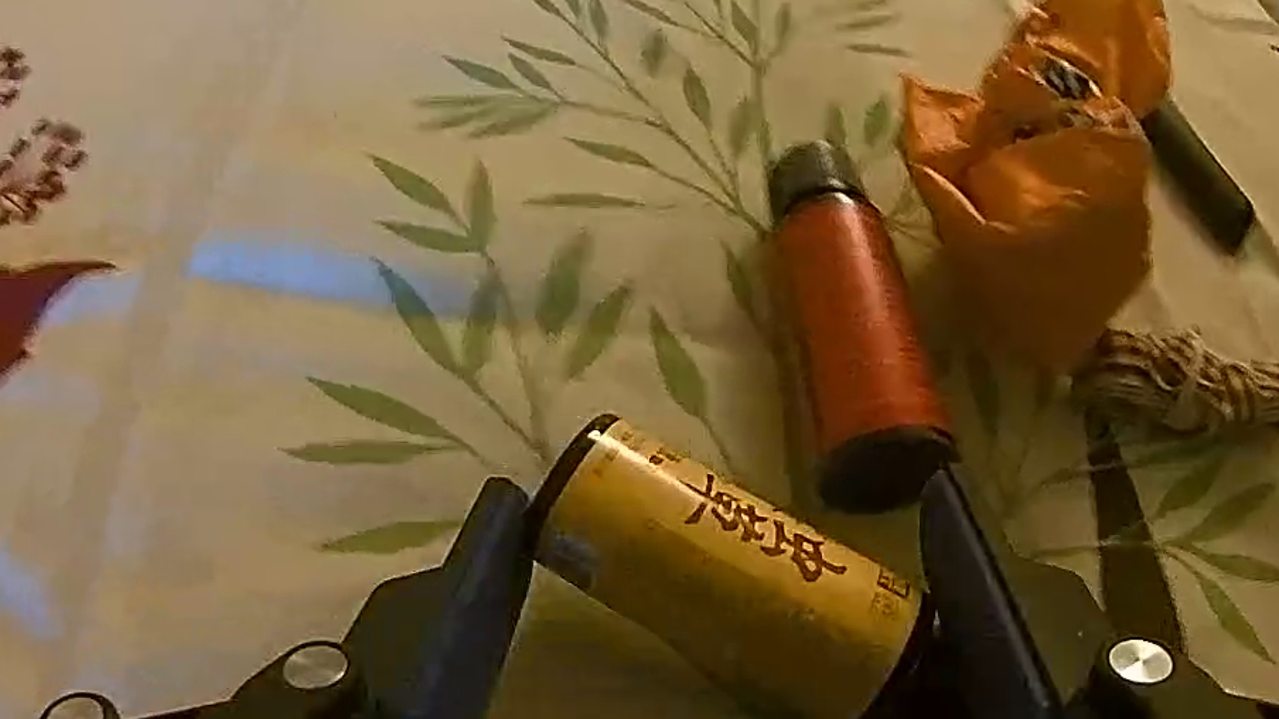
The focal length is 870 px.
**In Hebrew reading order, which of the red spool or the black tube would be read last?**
The red spool

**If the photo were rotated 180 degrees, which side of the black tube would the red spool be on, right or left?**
Right

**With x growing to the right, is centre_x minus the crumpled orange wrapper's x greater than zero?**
No

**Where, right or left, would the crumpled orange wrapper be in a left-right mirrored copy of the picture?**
Left

